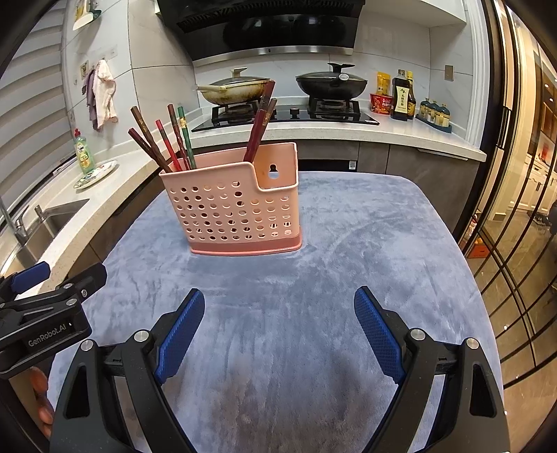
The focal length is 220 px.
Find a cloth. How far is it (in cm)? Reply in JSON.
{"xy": [279, 370], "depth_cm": 19.3}
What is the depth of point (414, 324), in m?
0.21
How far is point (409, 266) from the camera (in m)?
0.27
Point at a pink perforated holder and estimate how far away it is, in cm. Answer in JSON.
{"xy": [233, 206], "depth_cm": 27.2}
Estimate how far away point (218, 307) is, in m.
0.26
